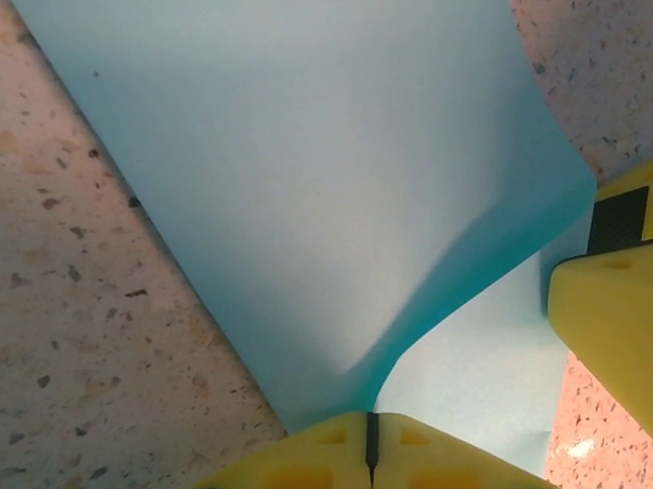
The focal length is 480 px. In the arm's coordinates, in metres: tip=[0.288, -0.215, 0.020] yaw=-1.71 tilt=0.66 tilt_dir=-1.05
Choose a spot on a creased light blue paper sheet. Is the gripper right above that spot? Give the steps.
Creased light blue paper sheet: pixel (336, 141)
Going straight down, the gripper lands at: (351, 422)
Gap right in the image ≈ -0.003 m
Gap up in the image ≈ 0.058 m
Image right, in the arm's axes = (cos(yaw), sin(yaw)) = (cos(-1.71), sin(-1.71)) = (-0.139, -0.990)
Image up, in the arm's axes = (-sin(yaw), cos(yaw)) = (0.990, -0.139)
Move = gap right · image right + gap up · image up = -0.003 · (-0.139, -0.990) + 0.058 · (0.990, -0.139) = (0.058, -0.005) m
Goal = tip + move = (0.288, -0.215) + (0.058, -0.005) = (0.346, -0.220) m
Distance to move = √(0.058² + (-0.005)²) = 0.058 m
Lined up (within 0.02 m)? 0.058 ≥ 0.02, so no
